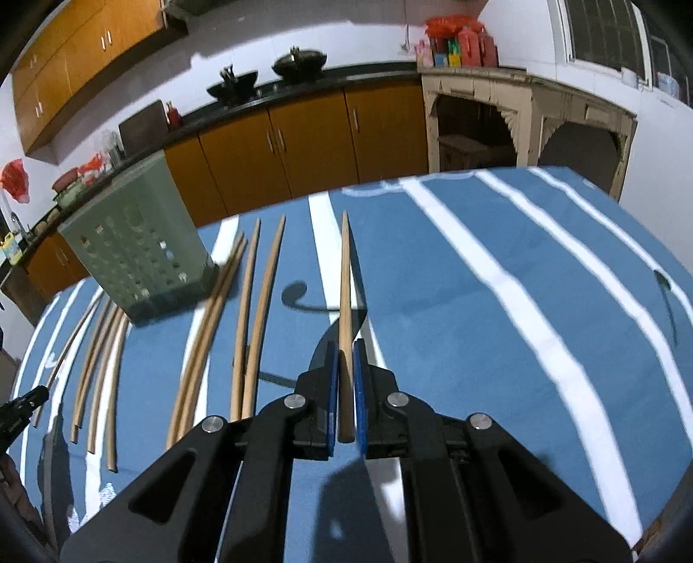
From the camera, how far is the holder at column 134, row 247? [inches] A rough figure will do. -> 7 in
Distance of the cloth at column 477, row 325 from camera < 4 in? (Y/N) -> N
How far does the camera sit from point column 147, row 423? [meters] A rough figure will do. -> 0.15 m
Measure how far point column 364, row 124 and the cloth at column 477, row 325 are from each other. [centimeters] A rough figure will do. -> 131 cm
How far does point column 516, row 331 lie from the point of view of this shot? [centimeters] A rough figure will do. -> 17 cm
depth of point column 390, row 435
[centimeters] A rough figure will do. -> 6 cm
